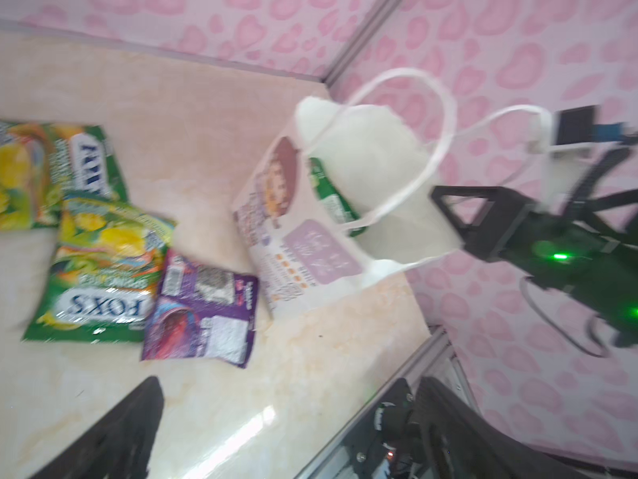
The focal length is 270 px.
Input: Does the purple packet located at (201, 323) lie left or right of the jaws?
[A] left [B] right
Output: A
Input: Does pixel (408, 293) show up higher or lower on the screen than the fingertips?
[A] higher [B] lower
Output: A
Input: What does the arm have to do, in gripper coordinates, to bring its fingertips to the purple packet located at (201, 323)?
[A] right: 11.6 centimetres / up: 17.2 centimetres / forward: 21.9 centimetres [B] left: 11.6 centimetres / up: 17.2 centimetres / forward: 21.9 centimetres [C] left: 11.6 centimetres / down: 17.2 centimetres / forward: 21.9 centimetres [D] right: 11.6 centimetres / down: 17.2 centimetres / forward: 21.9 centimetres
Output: C
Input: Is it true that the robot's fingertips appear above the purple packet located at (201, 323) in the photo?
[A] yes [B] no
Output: B
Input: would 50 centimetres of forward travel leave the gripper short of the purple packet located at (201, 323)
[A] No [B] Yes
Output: A
